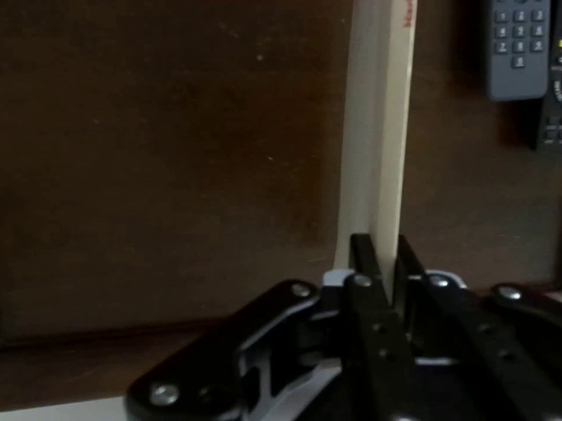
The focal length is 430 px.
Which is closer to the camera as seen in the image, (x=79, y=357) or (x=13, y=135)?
(x=13, y=135)

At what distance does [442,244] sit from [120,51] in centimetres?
26.8

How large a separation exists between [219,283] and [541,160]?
0.268m

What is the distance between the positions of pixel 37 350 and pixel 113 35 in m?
0.218

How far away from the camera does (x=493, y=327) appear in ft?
0.317

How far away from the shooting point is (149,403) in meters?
0.082

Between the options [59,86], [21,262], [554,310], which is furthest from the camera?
[21,262]

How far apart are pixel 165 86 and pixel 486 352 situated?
0.807 feet

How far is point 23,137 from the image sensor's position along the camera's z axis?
271 mm

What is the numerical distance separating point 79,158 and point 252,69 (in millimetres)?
124

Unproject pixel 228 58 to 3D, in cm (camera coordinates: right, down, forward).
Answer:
(-3.3, -9.8, 27.7)

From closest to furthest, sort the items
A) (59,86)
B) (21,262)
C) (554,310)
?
(554,310) < (59,86) < (21,262)

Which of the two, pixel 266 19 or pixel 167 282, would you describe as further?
pixel 167 282

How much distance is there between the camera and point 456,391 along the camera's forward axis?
86 mm

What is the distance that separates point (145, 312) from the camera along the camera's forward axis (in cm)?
31.4

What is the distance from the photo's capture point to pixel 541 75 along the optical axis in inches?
11.16

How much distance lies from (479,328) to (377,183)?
0.222 ft

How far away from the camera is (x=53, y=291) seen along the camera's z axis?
11.81 inches

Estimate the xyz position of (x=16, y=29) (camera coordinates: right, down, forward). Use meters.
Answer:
(-0.153, -0.105, 0.255)

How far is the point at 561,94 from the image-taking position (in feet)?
0.952

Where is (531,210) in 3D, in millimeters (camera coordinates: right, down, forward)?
(203, 0, 342)

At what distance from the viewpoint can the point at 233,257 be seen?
0.313 metres

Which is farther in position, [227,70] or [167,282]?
[167,282]
